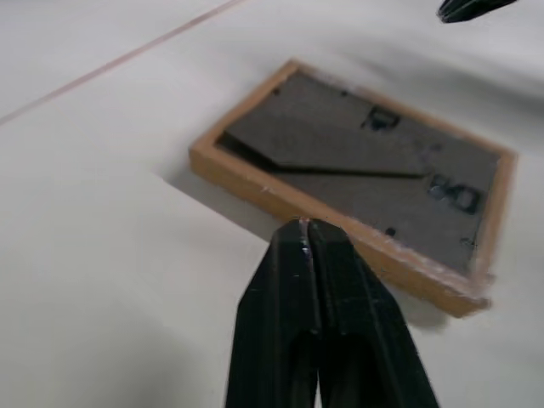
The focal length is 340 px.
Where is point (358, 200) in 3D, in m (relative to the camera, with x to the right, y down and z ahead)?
(0.042, -0.002, 0.164)

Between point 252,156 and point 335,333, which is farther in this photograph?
point 252,156

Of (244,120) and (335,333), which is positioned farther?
(244,120)

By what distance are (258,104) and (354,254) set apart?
148 mm

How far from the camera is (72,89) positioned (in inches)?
8.96

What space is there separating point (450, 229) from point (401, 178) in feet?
0.119

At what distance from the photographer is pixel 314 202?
0.161 m

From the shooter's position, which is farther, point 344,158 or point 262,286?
point 344,158

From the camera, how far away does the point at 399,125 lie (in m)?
0.206

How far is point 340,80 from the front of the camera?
0.748 ft

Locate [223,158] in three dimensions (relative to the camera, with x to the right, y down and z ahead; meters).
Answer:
(-0.025, -0.024, 0.172)

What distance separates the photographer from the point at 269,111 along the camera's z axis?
0.196m

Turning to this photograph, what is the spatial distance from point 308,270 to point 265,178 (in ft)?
0.337

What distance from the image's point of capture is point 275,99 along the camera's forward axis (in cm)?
20.6

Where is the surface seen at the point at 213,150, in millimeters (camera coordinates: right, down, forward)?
(-30, -28, 174)

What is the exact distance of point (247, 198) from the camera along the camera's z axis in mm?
177

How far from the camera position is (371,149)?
0.188 meters

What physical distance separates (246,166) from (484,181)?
13.1 centimetres

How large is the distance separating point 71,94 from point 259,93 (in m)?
0.129

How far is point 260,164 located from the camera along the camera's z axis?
0.172 m

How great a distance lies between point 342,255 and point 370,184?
0.107 metres
